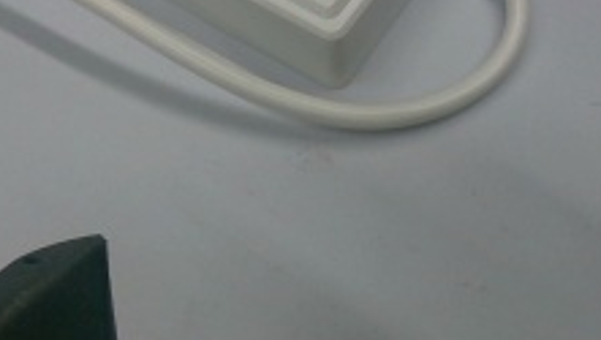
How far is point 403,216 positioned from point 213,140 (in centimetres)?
6.0

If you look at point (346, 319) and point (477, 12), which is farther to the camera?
point (477, 12)

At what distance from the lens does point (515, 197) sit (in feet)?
0.526

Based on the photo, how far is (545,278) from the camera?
150 millimetres

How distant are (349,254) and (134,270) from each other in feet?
0.191

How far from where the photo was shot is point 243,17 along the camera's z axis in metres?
0.176

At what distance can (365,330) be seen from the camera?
14.9cm

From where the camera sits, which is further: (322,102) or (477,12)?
(477,12)

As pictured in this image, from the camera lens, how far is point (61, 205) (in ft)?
0.565

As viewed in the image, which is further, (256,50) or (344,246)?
(256,50)

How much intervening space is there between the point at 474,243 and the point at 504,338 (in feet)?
0.086

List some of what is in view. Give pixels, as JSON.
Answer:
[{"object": "thick white round cord", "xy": [216, 69]}]

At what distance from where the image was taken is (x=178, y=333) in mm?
153

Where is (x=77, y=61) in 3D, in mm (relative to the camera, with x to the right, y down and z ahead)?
(-69, -34, 193)

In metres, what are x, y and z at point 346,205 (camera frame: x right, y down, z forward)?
(0.013, 0.010, 0.164)

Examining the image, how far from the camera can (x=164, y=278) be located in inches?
6.30

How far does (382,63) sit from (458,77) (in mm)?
23

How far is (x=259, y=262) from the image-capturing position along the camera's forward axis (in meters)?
0.159
